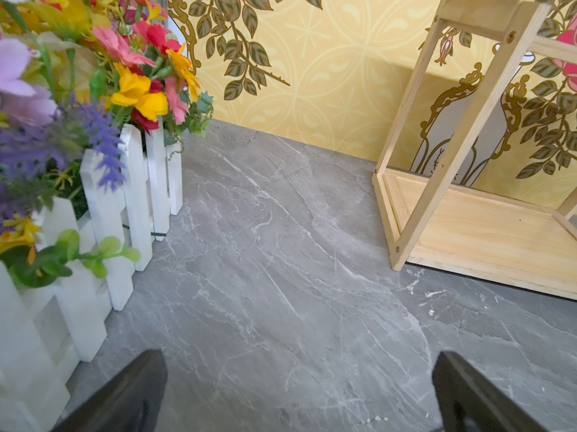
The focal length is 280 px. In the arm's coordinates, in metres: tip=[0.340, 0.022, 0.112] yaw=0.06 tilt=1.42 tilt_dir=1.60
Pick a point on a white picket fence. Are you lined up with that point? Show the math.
White picket fence: at (97, 206)
Going straight down, the gripper lands: below the picture
Error right in the picture ≈ -0.104 m
Error up in the picture ≈ 0.075 m
Picture right, in the arm's axes = (cos(yaw), sin(yaw)) = (cos(0.06), sin(0.06)) = (0.998, 0.060)
Picture up, in the arm's axes = (-sin(yaw), cos(yaw)) = (-0.060, 0.998)
Move = error right × picture right + error up × picture up = -0.104 × (0.998, 0.060) + 0.075 × (-0.060, 0.998) = (-0.108, 0.069) m
Target = tip + move = (0.340, 0.022) + (-0.108, 0.069) = (0.232, 0.091) m
Distance to move = √((-0.108)² + 0.069²) = 0.128 m
Lined up (within 0.02 m)? 0.128 ≥ 0.02, so no
